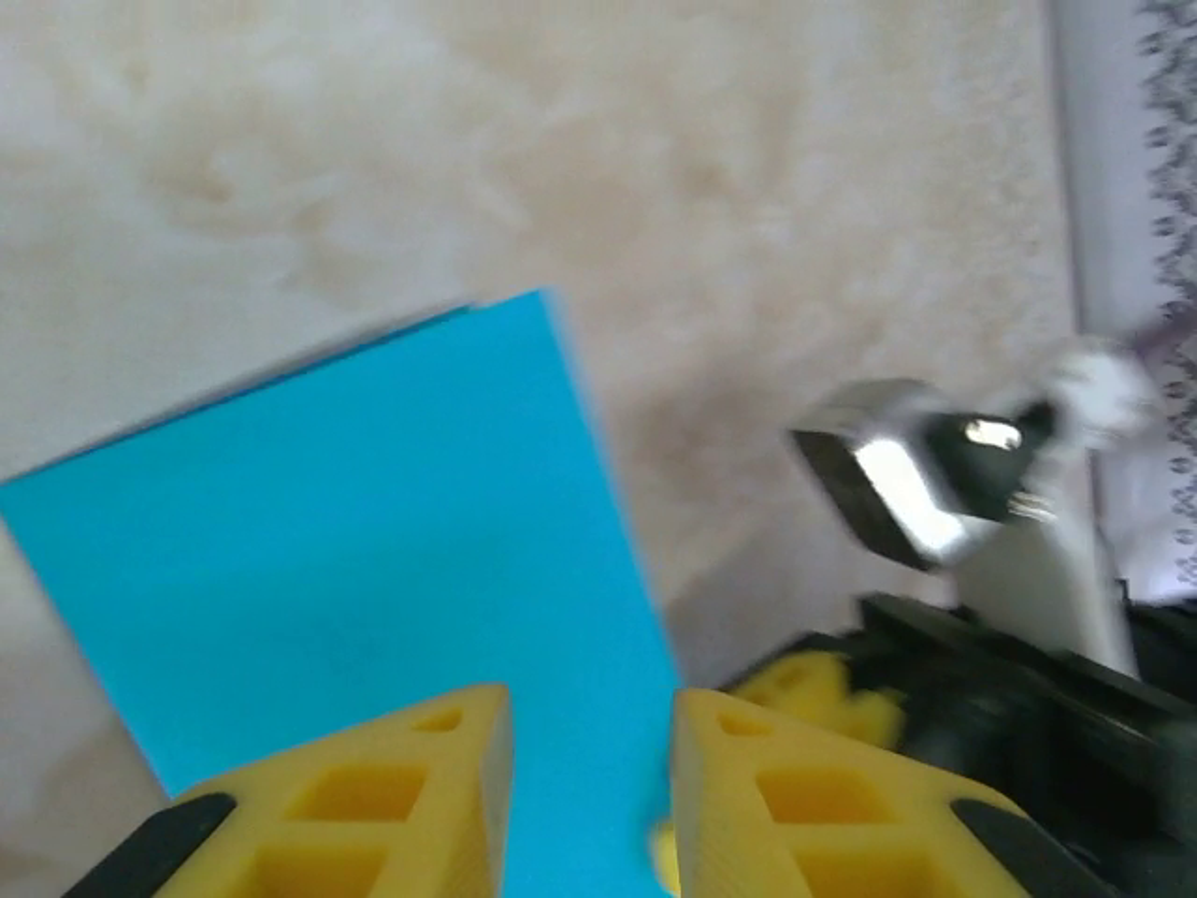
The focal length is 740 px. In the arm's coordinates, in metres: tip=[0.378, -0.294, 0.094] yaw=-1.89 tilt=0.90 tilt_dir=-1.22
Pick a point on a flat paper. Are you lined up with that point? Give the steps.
Flat paper: at (358, 564)
Spot straight below the gripper: (356, 646)
Gap right in the image ≈ -0.001 m
Gap up in the image ≈ 0.015 m
Image right, in the arm's axes = (cos(yaw), sin(yaw)) = (cos(-1.89), sin(-1.89)) = (-0.314, -0.949)
Image up, in the arm's axes = (-sin(yaw), cos(yaw)) = (0.949, -0.314)
Move = gap right × image right + gap up × image up = -0.001 × (-0.314, -0.949) + 0.015 × (0.949, -0.314) = (0.015, -0.004) m
Target = tip + move = (0.378, -0.294) + (0.015, -0.004) = (0.393, -0.298) m
Distance to move = √(0.015² + (-0.004)²) = 0.016 m
Lined up (within 0.02 m)? 0.016 < 0.02, so yes
